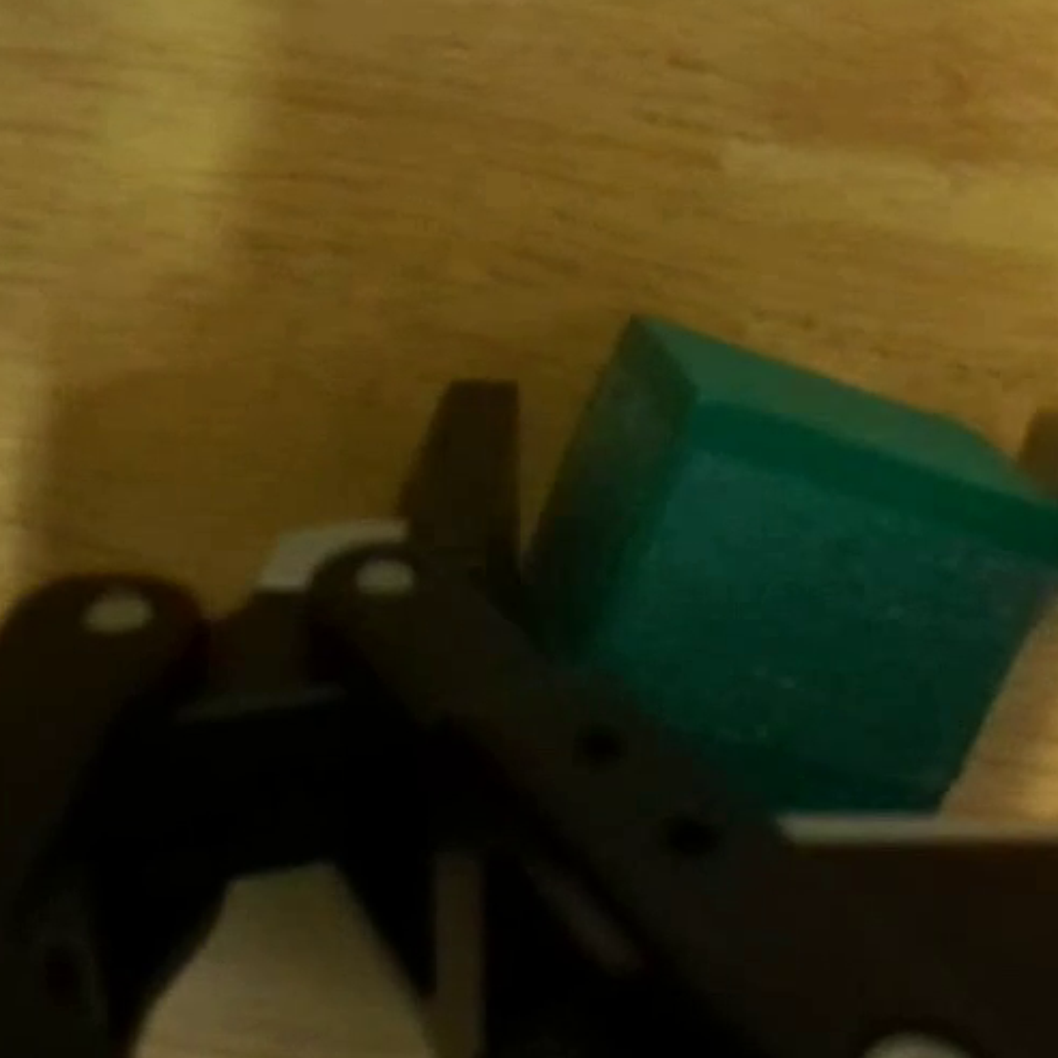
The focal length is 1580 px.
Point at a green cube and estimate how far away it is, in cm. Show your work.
Pixel: (803, 549)
Opposite edges: (563, 460), (999, 685)
Size in pixels = √((999 − 563)² + (685 − 460)²) = 491 px
True size ≈ 4.7 cm
Distance = focal length × true size / size in pixels = 1580 × 4.7 / 491 = 15.1 cm
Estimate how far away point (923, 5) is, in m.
0.16
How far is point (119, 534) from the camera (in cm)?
16.6
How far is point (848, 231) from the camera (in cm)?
16.7
